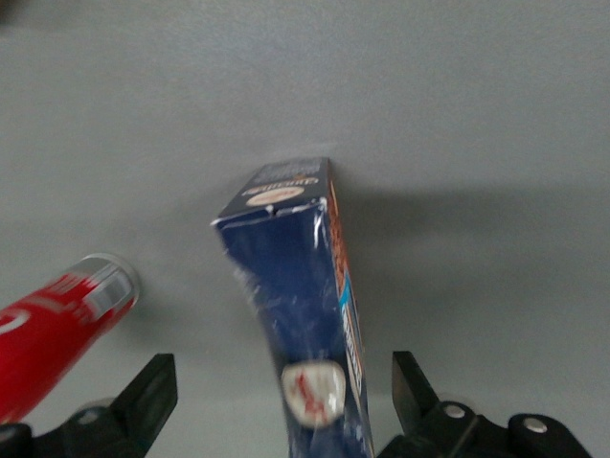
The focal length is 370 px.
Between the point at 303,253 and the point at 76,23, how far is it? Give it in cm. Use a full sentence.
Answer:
The actual distance between the point at 76,23 and the point at 303,253 is close to 20.1 cm.
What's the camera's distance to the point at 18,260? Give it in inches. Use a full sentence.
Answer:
The distance between the lens and the point at 18,260 is 10.4 in.
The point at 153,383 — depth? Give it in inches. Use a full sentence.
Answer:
The range from the camera to the point at 153,383 is 5.0 in.
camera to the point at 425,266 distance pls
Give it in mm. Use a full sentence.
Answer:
The point at 425,266 has a depth from the camera of 243 mm.
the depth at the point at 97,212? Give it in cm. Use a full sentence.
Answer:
The camera sees the point at 97,212 at a depth of 24.9 cm.
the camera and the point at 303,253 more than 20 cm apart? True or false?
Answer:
false
